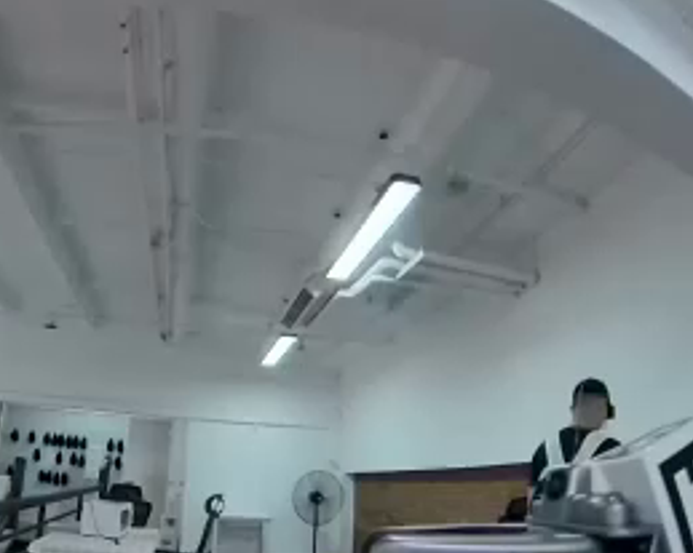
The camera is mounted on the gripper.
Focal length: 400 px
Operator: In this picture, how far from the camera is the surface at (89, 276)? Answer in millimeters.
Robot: I'd say 4580 mm.
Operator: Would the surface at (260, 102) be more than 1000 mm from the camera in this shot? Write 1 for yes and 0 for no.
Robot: 1
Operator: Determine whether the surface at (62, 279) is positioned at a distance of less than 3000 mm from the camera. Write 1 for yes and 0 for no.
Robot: 0
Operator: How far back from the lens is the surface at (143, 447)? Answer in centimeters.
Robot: Maybe 530.1 cm.
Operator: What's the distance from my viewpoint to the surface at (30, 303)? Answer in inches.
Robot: Estimated at 200.0 in.
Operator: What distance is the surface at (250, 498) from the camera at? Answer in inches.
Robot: I'd estimate 216.9 in.
